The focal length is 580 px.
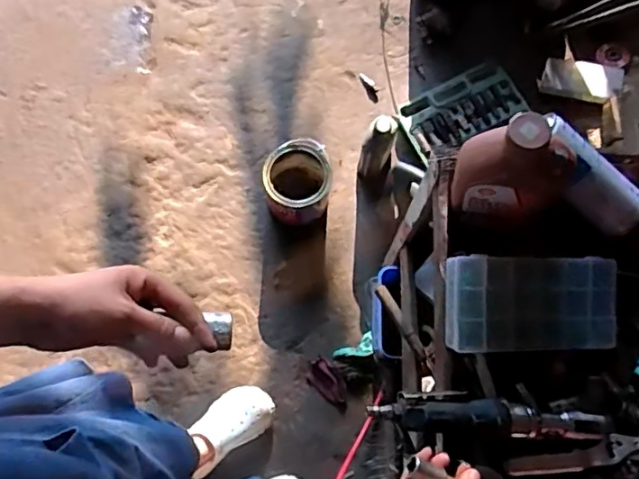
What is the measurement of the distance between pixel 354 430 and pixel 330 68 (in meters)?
0.953

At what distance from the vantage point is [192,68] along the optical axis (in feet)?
5.210

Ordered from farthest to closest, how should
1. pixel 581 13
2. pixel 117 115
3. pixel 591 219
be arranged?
1. pixel 117 115
2. pixel 581 13
3. pixel 591 219

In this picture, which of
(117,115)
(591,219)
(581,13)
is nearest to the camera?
(591,219)

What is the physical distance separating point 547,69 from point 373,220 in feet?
2.093

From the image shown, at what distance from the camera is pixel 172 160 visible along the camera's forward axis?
1.489 metres

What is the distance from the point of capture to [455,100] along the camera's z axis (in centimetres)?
159.9

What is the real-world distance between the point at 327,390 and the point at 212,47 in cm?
96.7

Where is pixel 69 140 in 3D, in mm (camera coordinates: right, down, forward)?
(-659, -263, 1525)

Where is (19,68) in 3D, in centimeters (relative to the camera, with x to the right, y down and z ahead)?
(-86.4, -49.2, 166.3)

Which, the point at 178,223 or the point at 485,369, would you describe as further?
the point at 178,223

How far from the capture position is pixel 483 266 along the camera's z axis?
644 millimetres

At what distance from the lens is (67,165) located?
1.511 m

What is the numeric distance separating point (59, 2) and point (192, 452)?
4.461 feet

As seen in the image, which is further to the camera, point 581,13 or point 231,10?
point 231,10

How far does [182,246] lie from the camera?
152.6 cm

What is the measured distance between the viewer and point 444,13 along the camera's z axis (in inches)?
63.58

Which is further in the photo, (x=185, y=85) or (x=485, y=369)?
(x=185, y=85)

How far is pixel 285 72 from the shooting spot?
5.284ft

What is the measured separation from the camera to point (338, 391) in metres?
1.354

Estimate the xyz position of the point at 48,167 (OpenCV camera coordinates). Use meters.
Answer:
(-0.710, -0.188, 1.513)

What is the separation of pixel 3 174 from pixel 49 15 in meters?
0.488

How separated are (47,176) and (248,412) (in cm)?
81.5
